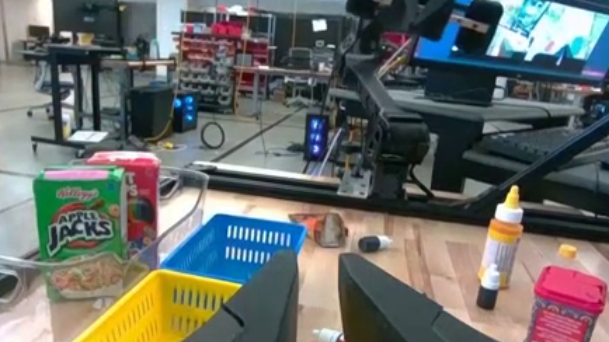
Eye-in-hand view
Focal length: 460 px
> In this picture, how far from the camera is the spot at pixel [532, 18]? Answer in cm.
About 113 cm.
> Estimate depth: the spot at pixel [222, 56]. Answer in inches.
160 in.
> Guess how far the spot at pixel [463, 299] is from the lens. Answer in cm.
Roughly 54 cm.
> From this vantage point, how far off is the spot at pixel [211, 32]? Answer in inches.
The depth is 159 in.
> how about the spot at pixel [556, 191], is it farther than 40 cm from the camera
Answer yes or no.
Yes.
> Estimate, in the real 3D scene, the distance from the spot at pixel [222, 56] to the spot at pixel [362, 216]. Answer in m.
Around 3.60 m, point to point.
